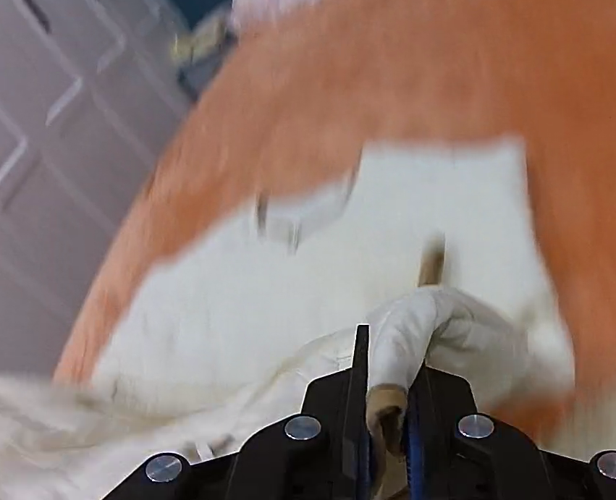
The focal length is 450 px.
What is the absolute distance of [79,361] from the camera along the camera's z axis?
26.82 inches

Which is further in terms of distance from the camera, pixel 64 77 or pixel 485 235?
pixel 64 77

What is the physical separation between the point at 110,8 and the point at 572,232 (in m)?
2.216

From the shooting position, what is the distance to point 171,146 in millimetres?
1143

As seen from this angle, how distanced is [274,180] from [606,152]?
485 millimetres

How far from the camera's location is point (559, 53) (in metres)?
0.496

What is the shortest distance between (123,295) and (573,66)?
775 mm

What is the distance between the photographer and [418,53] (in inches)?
28.20

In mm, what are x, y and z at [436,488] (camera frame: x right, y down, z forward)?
(20, 42, 67)

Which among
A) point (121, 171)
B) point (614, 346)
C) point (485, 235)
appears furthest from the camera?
point (121, 171)

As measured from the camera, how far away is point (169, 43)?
7.071 ft

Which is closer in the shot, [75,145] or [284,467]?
[284,467]

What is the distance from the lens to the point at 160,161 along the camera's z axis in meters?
1.106

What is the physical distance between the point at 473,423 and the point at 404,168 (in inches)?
16.71

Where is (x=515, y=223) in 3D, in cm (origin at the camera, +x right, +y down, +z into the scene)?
(17.1, -2.2, 34.5)

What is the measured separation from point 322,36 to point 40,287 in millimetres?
1156

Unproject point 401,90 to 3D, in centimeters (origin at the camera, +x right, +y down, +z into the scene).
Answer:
(14.1, -25.0, 66.3)

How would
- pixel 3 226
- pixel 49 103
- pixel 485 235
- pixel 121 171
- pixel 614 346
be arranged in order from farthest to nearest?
pixel 121 171 > pixel 49 103 > pixel 3 226 > pixel 485 235 > pixel 614 346

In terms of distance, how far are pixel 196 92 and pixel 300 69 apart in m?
1.367

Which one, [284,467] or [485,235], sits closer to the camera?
[284,467]

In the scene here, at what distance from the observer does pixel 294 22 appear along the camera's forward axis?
1372 millimetres

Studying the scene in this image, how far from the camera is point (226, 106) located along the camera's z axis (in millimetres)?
1121

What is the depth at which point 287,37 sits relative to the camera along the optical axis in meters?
1.276
